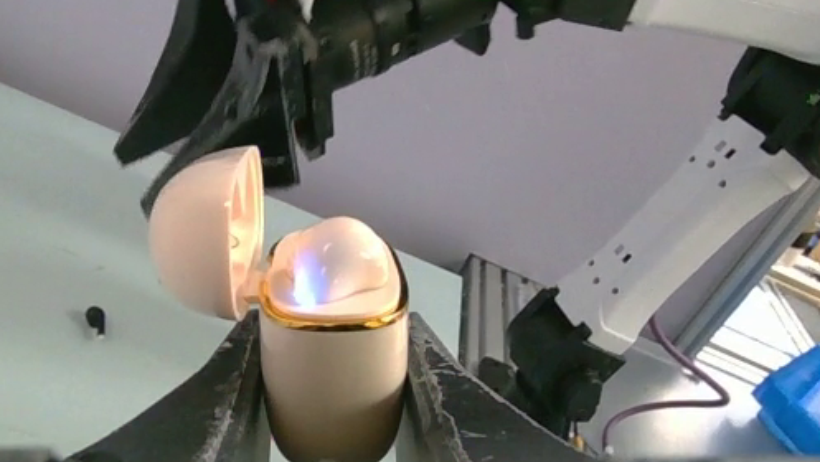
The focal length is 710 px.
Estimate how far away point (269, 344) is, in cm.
10.2
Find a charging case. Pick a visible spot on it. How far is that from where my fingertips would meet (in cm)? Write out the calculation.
Where the fingertips would meet: at (340, 328), depth ≈ 14.9 cm
Charging case: at (334, 385), depth ≈ 9.9 cm
Ahead = object depth - fingertip depth = 9.9 - 14.9 = -5.0 cm
Right of the fingertips ≈ 0.0 cm
Down from the fingertips ≈ 0.2 cm
Straight-line distance = sqrt(ahead^2 + right^2 + down^2) = sqrt((-5.0)^2 + 0.0^2 + 0.2^2) = 5.0 cm
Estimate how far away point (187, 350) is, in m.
0.604
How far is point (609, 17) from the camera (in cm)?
36.9
